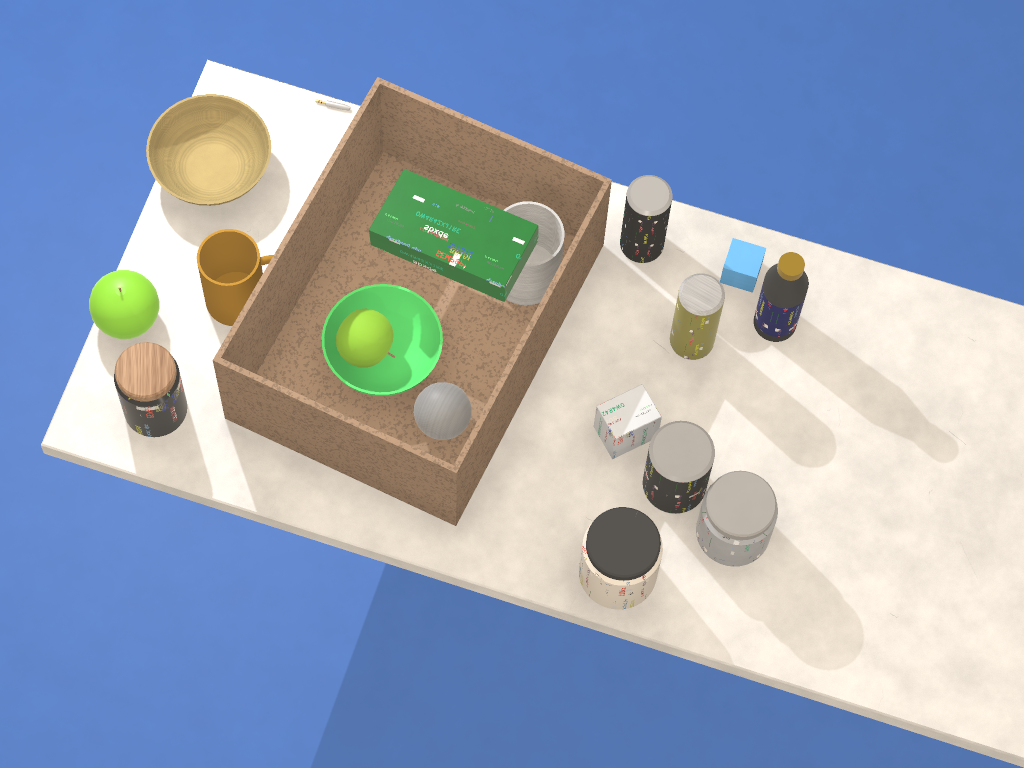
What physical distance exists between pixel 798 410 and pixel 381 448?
1.686 ft

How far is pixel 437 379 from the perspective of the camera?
300.2 centimetres

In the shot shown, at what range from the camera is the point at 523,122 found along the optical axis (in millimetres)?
4022

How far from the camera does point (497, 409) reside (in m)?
2.855

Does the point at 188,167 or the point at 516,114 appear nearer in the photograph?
the point at 188,167

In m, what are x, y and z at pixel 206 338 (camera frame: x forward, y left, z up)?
(3.019, 0.360, 0.054)

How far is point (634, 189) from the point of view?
116.48 inches

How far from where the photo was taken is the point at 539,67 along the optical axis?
406.1 cm

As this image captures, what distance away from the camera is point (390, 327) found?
2.969 meters

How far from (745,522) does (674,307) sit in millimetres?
329

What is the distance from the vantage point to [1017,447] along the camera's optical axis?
298.9cm

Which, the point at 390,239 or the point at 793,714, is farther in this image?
the point at 793,714

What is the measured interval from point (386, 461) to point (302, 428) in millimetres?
108

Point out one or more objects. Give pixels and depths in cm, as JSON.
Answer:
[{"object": "can", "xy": [697, 316], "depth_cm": 290.6}]

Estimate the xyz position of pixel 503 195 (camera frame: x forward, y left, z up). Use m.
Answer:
(3.070, 0.010, 0.226)

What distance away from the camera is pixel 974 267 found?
394.1cm

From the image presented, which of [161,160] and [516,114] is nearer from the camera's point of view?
[161,160]

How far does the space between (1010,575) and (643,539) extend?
1.450 feet
